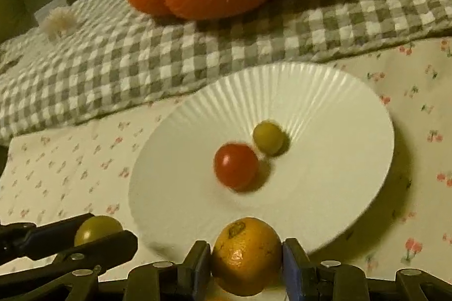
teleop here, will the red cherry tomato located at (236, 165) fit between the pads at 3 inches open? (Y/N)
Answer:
Y
